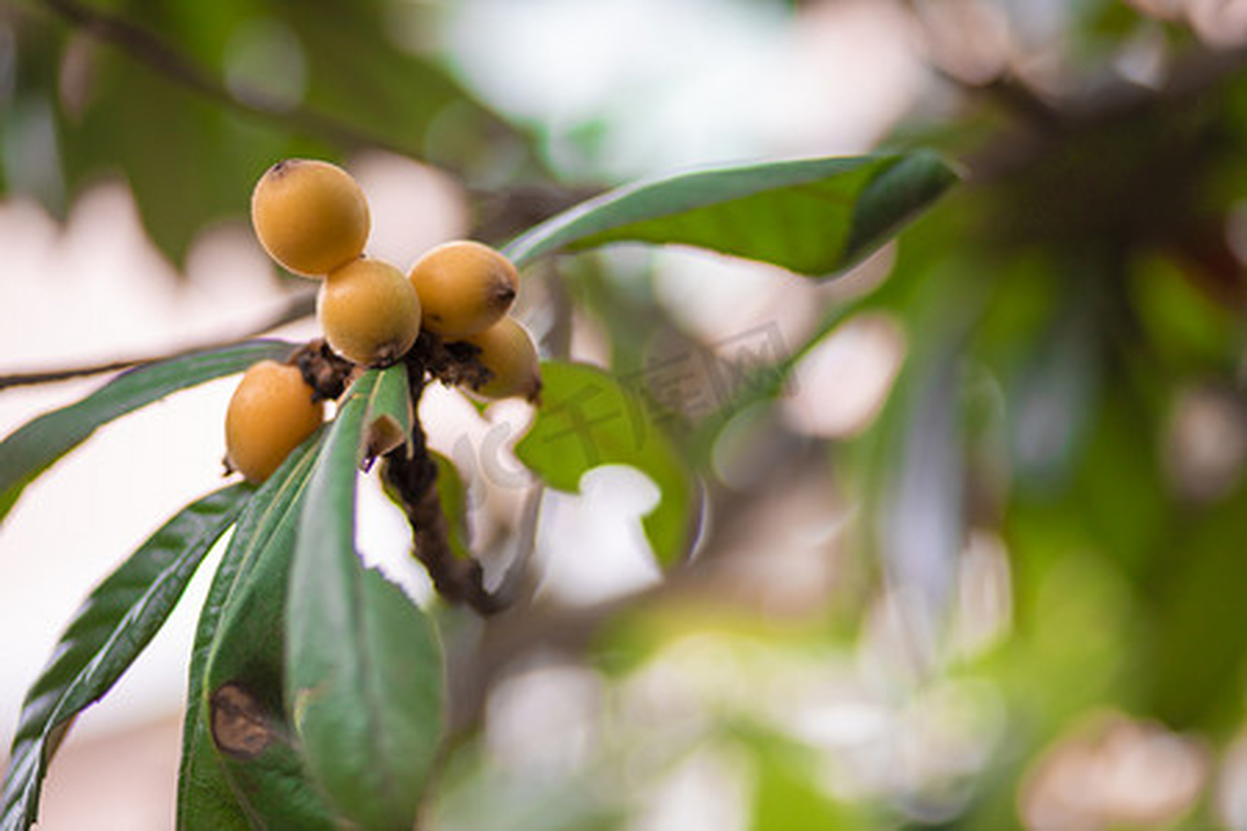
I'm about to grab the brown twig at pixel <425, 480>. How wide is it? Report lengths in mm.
14 mm
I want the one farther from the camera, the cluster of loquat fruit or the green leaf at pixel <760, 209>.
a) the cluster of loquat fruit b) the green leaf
b)
